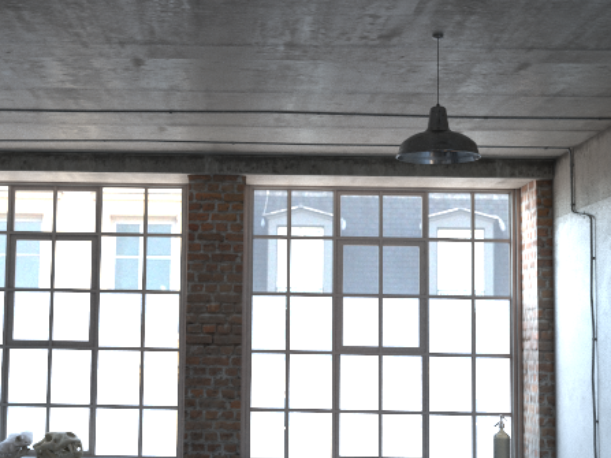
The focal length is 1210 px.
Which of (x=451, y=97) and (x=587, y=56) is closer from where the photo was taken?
(x=587, y=56)

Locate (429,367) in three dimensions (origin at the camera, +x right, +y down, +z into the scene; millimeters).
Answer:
(1283, 1433, 12786)

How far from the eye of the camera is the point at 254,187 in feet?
42.1

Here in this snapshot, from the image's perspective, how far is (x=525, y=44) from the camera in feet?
25.1

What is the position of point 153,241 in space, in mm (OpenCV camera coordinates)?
(-1608, 130, 12757)

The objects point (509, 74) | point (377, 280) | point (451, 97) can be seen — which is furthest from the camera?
point (377, 280)

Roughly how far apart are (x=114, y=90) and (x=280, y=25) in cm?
226

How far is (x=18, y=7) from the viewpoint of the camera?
6.80m

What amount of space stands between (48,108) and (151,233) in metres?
3.23

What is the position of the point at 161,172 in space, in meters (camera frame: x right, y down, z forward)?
(-1.43, -0.56, 11.96)

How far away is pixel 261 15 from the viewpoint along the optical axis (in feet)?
22.9

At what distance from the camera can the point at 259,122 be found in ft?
33.8

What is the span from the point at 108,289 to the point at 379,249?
2.88 m

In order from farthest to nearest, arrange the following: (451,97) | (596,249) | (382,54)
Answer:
(596,249) > (451,97) > (382,54)

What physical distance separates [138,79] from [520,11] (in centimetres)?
298

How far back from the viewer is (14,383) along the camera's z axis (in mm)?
12533

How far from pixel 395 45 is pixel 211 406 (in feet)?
17.3

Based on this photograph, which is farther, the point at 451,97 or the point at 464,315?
the point at 464,315

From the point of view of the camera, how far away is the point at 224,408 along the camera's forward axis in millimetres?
11862

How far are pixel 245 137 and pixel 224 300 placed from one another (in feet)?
5.95

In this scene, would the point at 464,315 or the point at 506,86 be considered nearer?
the point at 506,86

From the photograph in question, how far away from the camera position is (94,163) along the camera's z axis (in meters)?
11.9

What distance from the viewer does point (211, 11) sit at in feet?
22.6
